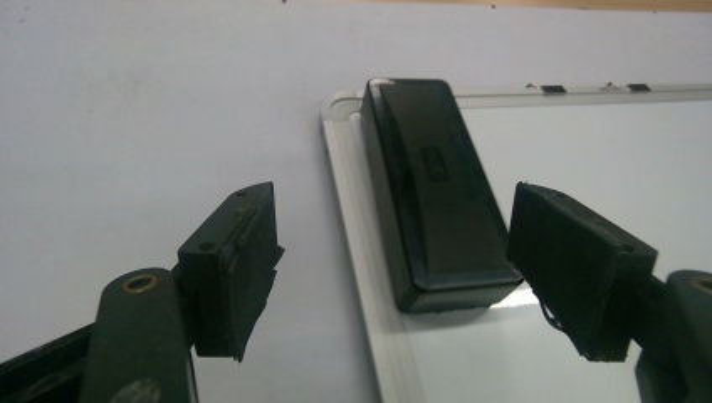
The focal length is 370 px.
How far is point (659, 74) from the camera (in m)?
0.328
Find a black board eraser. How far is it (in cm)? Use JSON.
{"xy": [444, 230], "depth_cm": 16.6}
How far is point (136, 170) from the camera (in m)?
0.196
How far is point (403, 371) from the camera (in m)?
0.158
